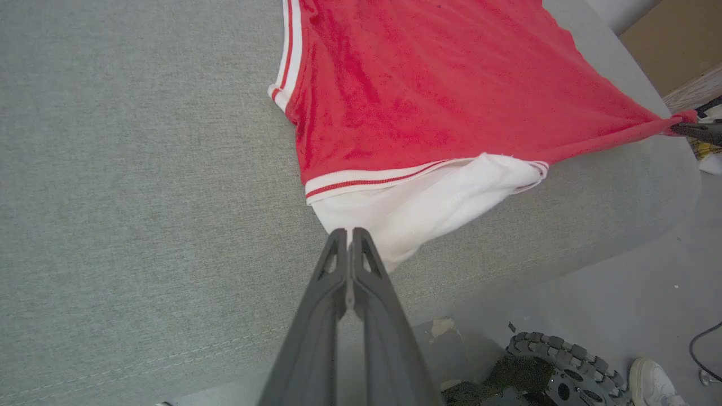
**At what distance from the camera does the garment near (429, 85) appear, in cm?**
26.7

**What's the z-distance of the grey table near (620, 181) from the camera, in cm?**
35.5

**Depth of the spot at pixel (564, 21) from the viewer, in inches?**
17.3

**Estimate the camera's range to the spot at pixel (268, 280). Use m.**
0.196

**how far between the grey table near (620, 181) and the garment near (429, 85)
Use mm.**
306

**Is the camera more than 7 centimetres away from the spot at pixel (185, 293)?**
yes

